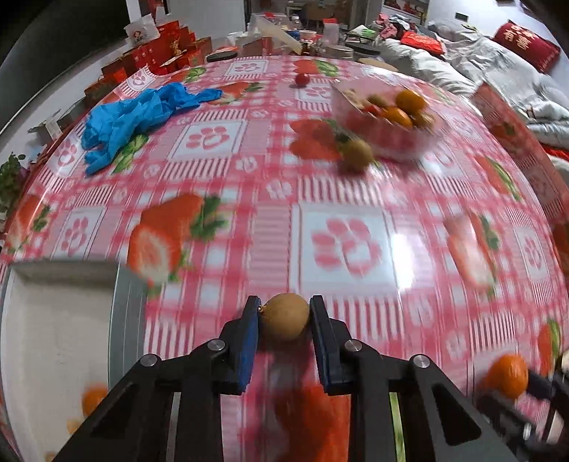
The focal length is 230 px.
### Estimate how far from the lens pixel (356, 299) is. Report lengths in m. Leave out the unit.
0.127

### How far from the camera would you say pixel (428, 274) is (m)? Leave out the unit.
0.134

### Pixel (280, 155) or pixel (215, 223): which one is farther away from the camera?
pixel (280, 155)

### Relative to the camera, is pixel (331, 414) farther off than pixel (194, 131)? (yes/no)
No.

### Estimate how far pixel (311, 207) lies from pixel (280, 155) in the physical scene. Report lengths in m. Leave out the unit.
0.064

